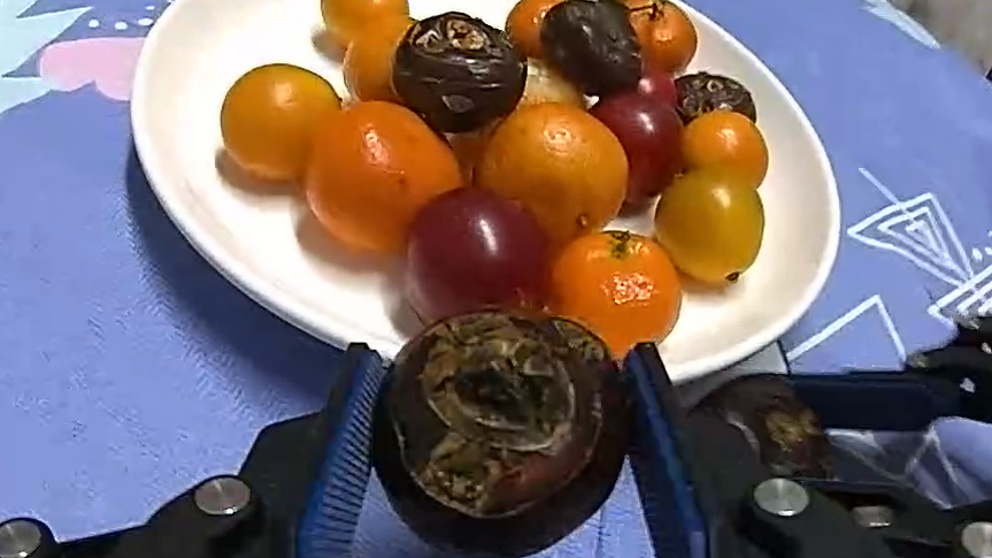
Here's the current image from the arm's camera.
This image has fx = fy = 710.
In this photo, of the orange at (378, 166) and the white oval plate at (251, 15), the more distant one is the white oval plate.
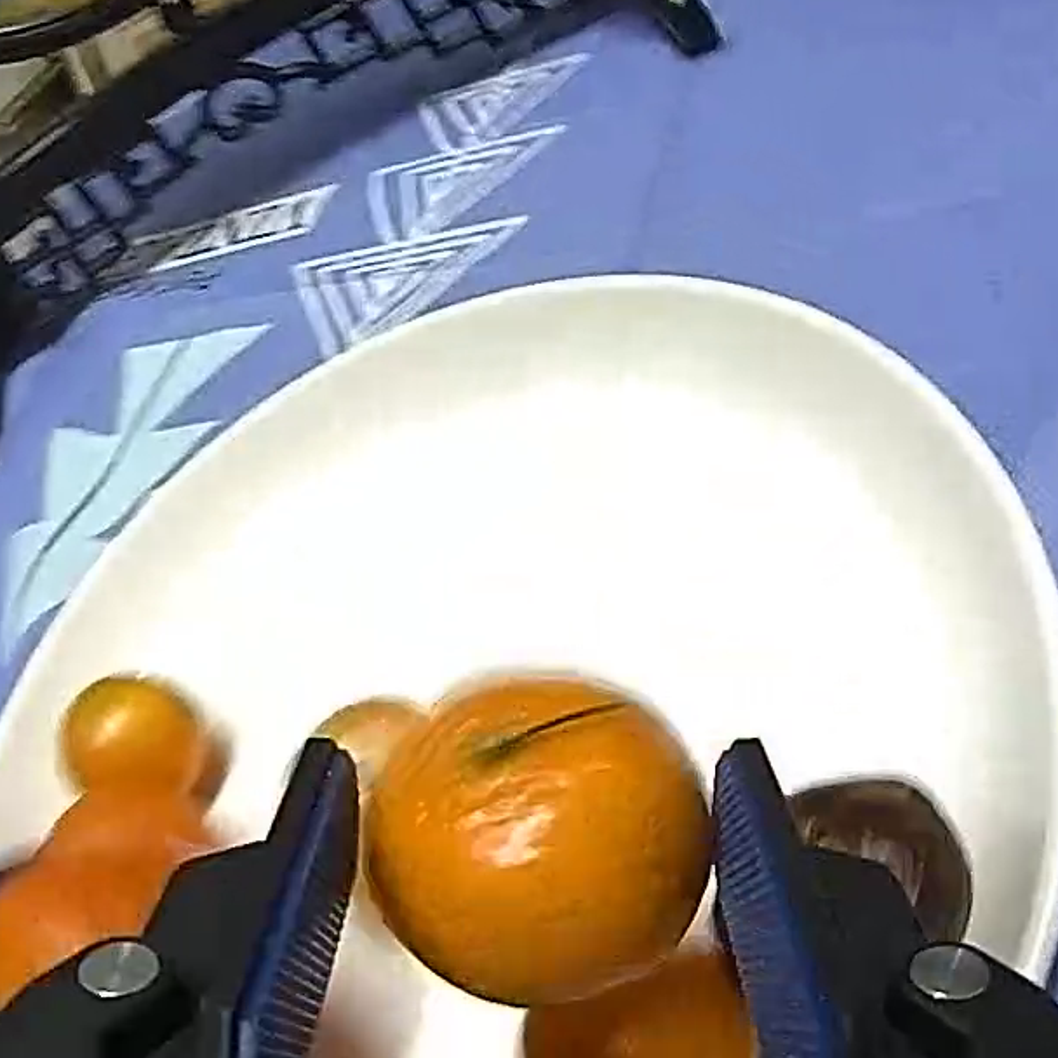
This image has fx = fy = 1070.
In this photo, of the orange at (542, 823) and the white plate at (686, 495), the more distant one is the white plate.
